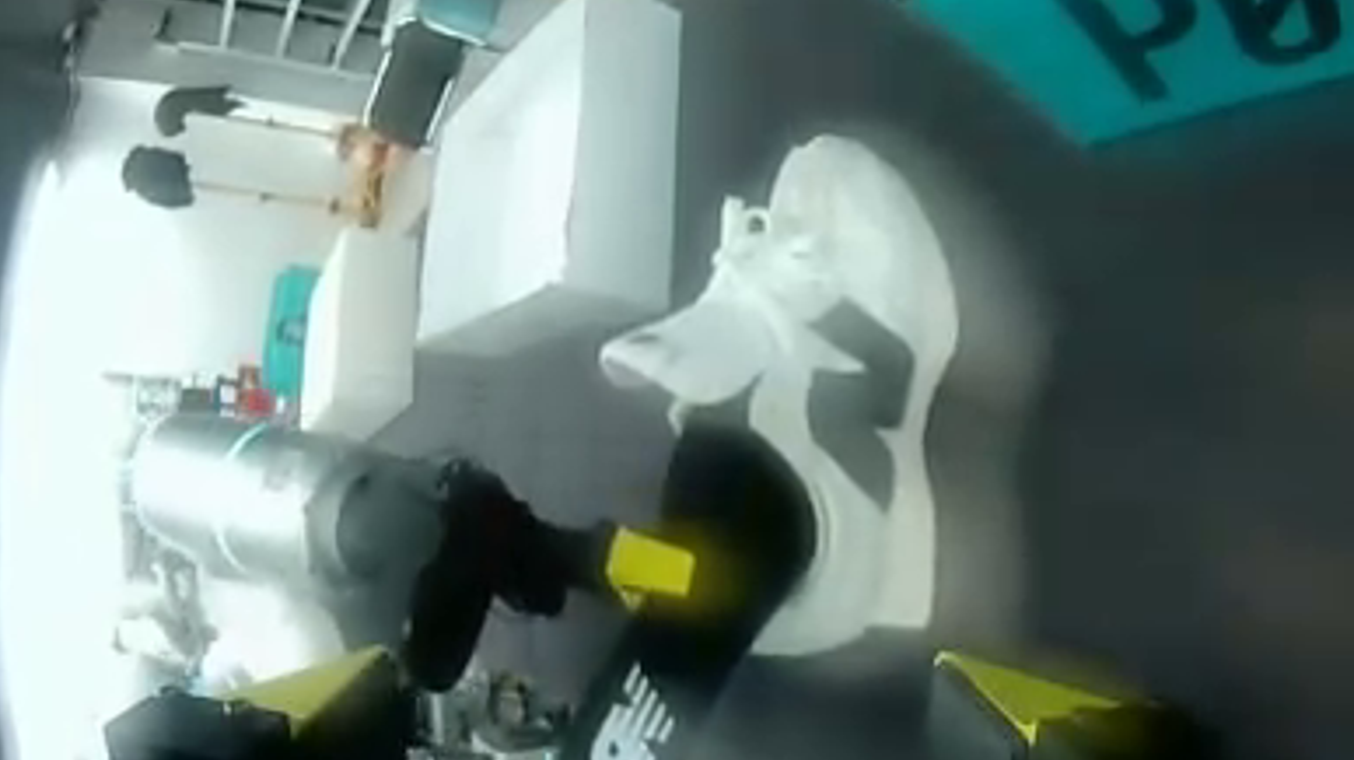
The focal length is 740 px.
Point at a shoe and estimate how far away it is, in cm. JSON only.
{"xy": [823, 320], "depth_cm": 36.2}
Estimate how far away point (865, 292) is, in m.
0.365
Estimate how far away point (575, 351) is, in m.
0.720
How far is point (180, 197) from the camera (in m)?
3.746
